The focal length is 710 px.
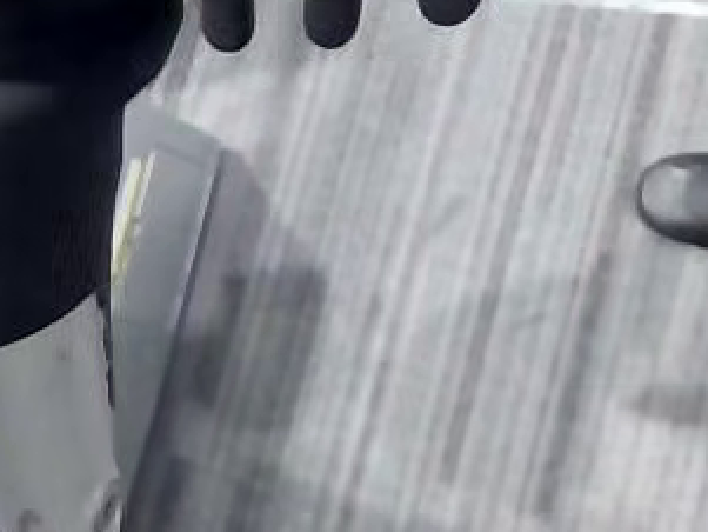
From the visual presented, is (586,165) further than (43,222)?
Yes

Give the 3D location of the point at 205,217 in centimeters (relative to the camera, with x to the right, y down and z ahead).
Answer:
(-14.0, -4.6, 65.6)

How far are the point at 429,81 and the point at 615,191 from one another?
17.1cm

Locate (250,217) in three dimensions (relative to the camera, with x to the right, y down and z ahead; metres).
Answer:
(-0.095, -0.045, 0.643)

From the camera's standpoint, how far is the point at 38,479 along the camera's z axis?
6.5 centimetres

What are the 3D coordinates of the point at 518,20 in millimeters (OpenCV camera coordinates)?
(134, -203, 590)

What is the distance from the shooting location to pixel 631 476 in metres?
0.541

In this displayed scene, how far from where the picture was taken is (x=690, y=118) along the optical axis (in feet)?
1.813

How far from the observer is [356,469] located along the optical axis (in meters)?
0.594

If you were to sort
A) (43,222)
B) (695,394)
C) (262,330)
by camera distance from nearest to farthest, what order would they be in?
(43,222) < (695,394) < (262,330)

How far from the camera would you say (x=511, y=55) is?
59.0 centimetres

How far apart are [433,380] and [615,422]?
0.421 feet

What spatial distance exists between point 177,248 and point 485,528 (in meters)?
0.323

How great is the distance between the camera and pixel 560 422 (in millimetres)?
556

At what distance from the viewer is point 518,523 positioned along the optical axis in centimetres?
55.7

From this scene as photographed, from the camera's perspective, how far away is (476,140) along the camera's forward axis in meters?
0.591

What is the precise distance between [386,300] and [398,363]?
52 millimetres

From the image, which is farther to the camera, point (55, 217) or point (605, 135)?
point (605, 135)

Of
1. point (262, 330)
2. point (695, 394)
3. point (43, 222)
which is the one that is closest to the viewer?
point (43, 222)

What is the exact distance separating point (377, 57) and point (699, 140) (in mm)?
256

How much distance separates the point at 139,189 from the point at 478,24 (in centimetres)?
31.3

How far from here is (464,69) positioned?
1.966 ft

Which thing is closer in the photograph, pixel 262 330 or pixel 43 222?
pixel 43 222
